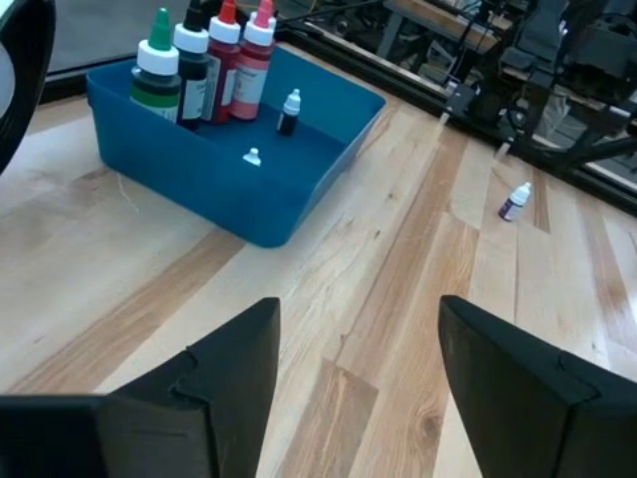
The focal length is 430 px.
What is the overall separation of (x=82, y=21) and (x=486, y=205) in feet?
10.322

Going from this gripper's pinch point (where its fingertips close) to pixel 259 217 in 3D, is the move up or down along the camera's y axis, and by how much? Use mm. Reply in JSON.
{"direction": "up", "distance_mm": 36}

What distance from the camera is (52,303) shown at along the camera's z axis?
24.2 centimetres

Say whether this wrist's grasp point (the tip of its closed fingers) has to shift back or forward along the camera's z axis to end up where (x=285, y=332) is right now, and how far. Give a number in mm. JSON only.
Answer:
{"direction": "forward", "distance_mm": 172}

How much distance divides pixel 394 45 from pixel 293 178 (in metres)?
1.870

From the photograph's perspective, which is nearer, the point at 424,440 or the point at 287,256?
the point at 424,440

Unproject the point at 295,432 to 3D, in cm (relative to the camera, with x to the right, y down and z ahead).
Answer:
(-1.3, 10.6, 23.4)

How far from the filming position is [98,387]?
21.8 cm

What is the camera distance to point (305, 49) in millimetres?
760

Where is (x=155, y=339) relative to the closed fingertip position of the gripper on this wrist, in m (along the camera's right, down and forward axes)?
(-0.105, 0.037, 0.138)

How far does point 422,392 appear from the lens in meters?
0.282

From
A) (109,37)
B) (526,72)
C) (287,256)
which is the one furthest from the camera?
(109,37)

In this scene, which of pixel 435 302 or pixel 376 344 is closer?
pixel 376 344

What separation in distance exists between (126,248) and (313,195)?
0.438 feet

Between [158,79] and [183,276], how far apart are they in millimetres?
144

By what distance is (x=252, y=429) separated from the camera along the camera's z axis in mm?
81

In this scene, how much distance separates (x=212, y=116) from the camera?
17.43 inches

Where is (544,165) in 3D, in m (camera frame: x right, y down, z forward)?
(0.372, -0.121, 0.700)

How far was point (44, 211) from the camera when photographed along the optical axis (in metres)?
0.289

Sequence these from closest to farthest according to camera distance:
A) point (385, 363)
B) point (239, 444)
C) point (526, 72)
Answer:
1. point (239, 444)
2. point (385, 363)
3. point (526, 72)

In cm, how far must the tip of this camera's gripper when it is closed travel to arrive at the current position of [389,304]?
23.0

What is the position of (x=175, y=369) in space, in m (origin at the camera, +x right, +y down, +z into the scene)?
(-0.023, 0.021, 0.068)

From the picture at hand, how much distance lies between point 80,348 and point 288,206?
0.499ft

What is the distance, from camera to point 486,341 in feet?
0.259

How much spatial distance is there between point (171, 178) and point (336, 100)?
0.805 ft

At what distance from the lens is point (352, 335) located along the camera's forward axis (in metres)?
0.298

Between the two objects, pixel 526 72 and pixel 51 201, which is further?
pixel 526 72
